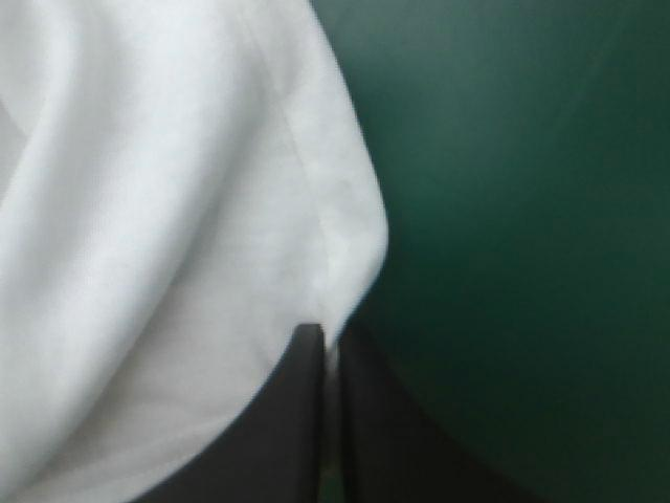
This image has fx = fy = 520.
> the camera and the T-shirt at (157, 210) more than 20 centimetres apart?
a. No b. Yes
a
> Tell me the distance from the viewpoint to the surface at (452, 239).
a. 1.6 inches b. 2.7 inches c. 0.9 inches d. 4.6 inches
d
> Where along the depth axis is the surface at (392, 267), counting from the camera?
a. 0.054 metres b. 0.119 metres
b
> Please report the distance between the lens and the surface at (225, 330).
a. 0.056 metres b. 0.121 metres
b
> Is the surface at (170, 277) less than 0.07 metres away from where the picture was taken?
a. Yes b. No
b
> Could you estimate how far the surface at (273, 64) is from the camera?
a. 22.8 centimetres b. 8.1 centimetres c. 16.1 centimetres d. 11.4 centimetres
d
